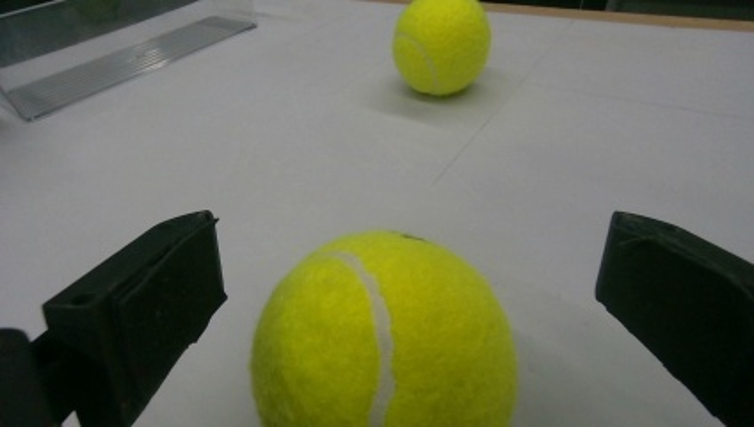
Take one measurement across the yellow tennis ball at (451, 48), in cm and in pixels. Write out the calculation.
Real size ≈ 6.0 cm
Edges: (393, 48), (488, 48)
Size in the image = 488 - 393 = 95 px
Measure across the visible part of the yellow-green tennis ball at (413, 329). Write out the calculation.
Real size ≈ 5.7 cm
Edges: (258, 329), (507, 329)
Size in the image = 507 - 258 = 249 px
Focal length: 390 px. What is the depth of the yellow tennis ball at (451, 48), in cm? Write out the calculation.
Depth = focal length * real size / size in the image = 390 * 6.0 / 95 = 24.6 cm
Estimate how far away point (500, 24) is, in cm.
38.0
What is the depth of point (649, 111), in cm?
24.0
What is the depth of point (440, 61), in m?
0.240
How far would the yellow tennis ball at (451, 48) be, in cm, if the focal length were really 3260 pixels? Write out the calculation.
Depth = focal length * real size / size in the image = 3260 * 6.0 / 95 = 205.9 cm
